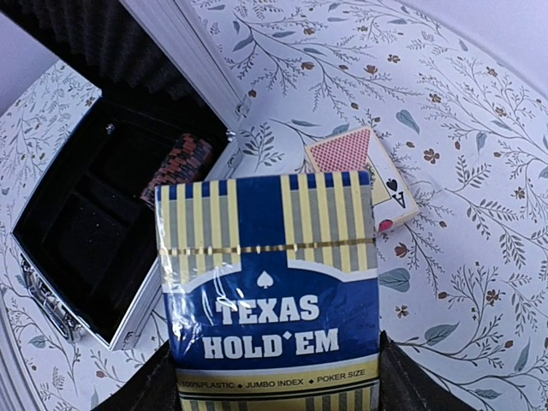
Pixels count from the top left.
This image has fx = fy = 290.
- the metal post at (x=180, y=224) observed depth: No metal post in this image.
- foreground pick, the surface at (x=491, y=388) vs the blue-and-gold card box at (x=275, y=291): The blue-and-gold card box at (x=275, y=291).
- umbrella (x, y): Umbrella not found.
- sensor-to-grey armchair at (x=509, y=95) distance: Not in the image.
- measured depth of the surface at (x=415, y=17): 34.1 cm.
